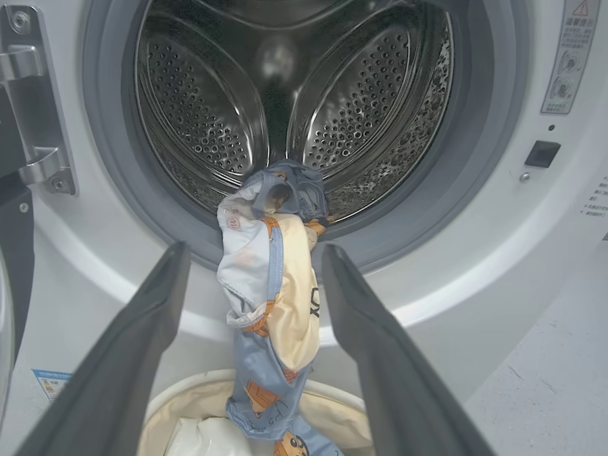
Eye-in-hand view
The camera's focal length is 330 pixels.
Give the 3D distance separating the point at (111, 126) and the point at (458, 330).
16.0 inches

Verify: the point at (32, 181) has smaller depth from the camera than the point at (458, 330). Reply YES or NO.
YES

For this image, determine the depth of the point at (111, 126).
9.4 inches

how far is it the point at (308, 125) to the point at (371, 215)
11.8 inches

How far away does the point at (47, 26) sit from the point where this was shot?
7.5 inches

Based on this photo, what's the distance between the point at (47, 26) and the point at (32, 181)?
4.3 inches

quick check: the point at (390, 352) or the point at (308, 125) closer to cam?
The point at (390, 352)

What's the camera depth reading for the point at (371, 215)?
14.9 inches

